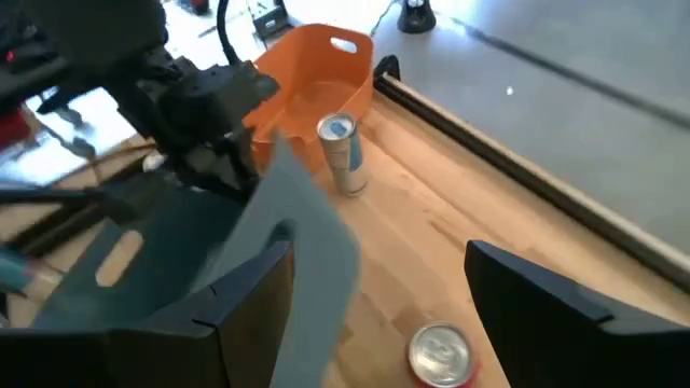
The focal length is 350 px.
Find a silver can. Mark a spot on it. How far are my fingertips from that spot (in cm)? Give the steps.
Where the fingertips would meet: pixel (385, 254), depth ≈ 10.9 cm
Silver can: pixel (340, 151), depth ≈ 47.2 cm
Forward = object depth − fingertip depth = 47.2 − 10.9 = 36.3 cm
Right of the fingertips ≈ -2.6 cm
Down from the fingertips ≈ -7.8 cm
Total distance = √(forward² + right² + down²) = √(36.3² + (-2.6)² + (-7.8)²) = 37.2 cm
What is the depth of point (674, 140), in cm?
147.5
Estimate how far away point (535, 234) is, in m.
0.473
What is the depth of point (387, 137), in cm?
62.3
